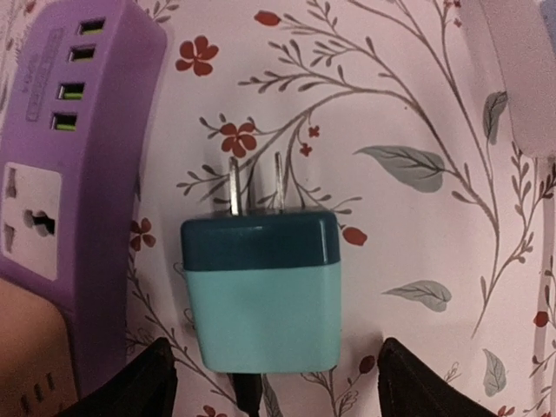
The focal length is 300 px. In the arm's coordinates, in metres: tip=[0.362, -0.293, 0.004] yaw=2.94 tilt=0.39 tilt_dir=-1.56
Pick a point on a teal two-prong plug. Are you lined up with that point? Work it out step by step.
Teal two-prong plug: at (261, 268)
Where the gripper would land: (276, 357)
Error right in the picture ≈ -0.002 m
Error up in the picture ≈ 0.038 m
Picture right, in the arm's axes = (cos(yaw), sin(yaw)) = (cos(2.94), sin(2.94)) = (-0.980, 0.200)
Picture up, in the arm's axes = (-sin(yaw), cos(yaw)) = (-0.200, -0.980)
Move = error right × picture right + error up × picture up = -0.002 × (-0.980, 0.200) + 0.038 × (-0.200, -0.980) = (-0.006, -0.038) m
Goal = tip + move = (0.362, -0.293) + (-0.006, -0.038) = (0.356, -0.331) m
Length of the move = √((-0.006)² + (-0.038)²) = 0.038 m
Lined up (within 0.02 m)? 0.038 ≥ 0.02, so no
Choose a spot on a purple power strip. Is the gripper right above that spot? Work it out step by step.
Purple power strip: at (91, 56)
Where the gripper would land: (276, 357)
Error right in the picture ≈ -0.056 m
Error up in the picture ≈ 0.099 m
Picture right, in the arm's axes = (cos(yaw), sin(yaw)) = (cos(2.94), sin(2.94)) = (-0.980, 0.200)
Picture up, in the arm's axes = (-sin(yaw), cos(yaw)) = (-0.200, -0.980)
Move = error right × picture right + error up × picture up = -0.056 × (-0.980, 0.200) + 0.099 × (-0.200, -0.980) = (0.035, -0.108) m
Goal = tip + move = (0.362, -0.293) + (0.035, -0.108) = (0.397, -0.401) m
Length of the move = √(0.035² + (-0.108)²) = 0.114 m
Lined up (within 0.02 m)? 0.114 ≥ 0.02, so no
